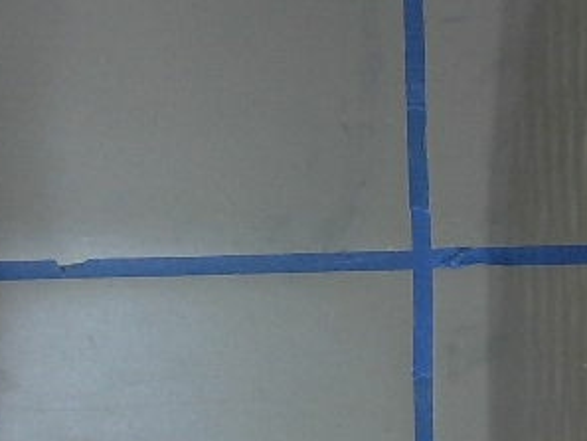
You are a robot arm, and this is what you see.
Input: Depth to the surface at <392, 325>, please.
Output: Around 47.2cm
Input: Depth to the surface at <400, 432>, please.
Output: Around 47.4cm
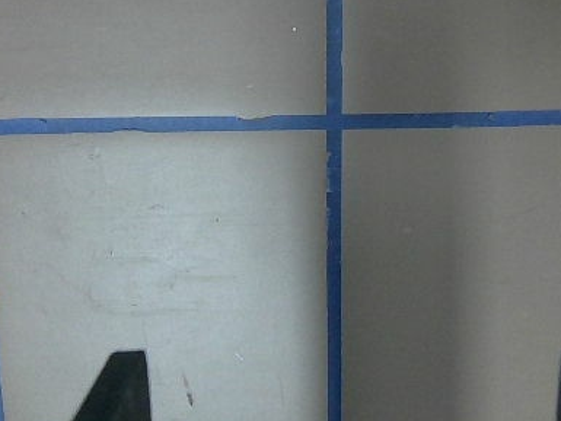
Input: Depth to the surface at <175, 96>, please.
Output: Around 44.2cm
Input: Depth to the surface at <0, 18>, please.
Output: Around 43.4cm
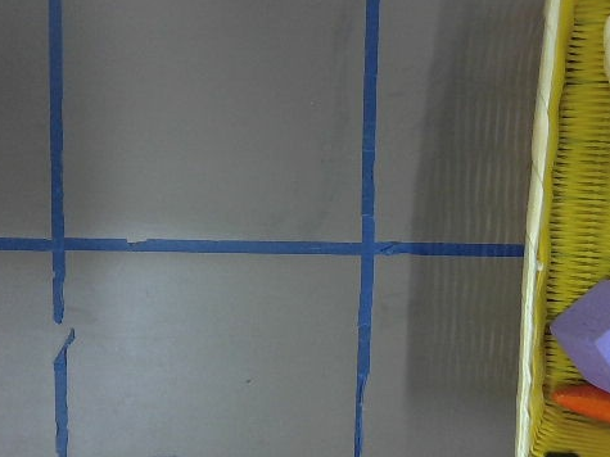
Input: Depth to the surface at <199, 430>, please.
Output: Around 47.9cm
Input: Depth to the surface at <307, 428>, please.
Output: Around 47.8cm
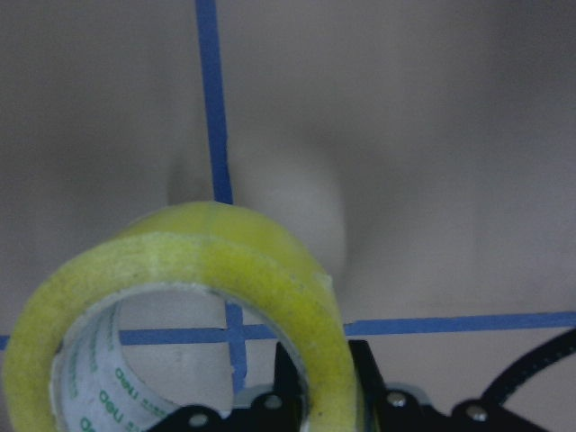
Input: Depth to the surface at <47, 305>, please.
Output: Around 12.1cm
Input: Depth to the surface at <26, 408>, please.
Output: Around 12.7cm
